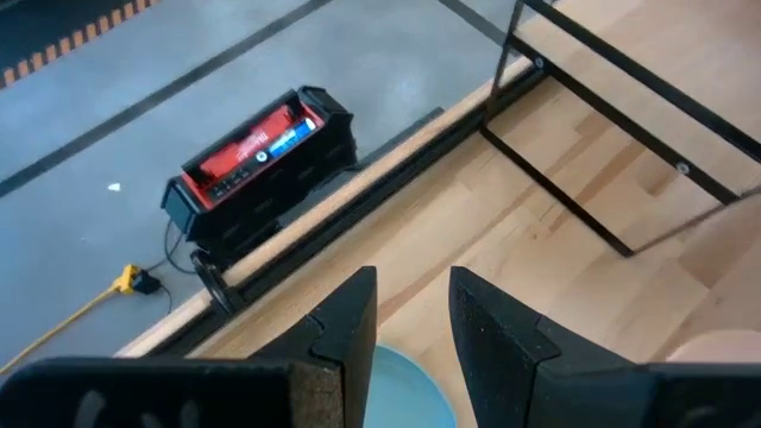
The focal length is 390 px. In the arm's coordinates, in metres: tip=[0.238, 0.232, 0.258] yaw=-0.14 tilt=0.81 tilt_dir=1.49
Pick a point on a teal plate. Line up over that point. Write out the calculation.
Teal plate: at (408, 403)
Going straight down, the gripper lands at: (414, 368)
Offset right in the picture ≈ -0.005 m
Offset up in the picture ≈ -0.027 m
Picture right, in the arm's axes = (cos(yaw), sin(yaw)) = (cos(-0.14), sin(-0.14)) = (0.990, -0.140)
Picture up, in the arm's axes = (-sin(yaw), cos(yaw)) = (0.140, 0.990)
Move = offset right × picture right + offset up × picture up = -0.005 × (0.990, -0.140) + (-0.027) × (0.140, 0.990) = (-0.009, -0.026) m
Target = tip + move = (0.238, 0.232) + (-0.009, -0.026) = (0.229, 0.206) m
Length of the move = √((-0.009)² + (-0.026)²) = 0.028 m
Lined up before moving (within 0.02 m)? 0.028 ≥ 0.02, so no
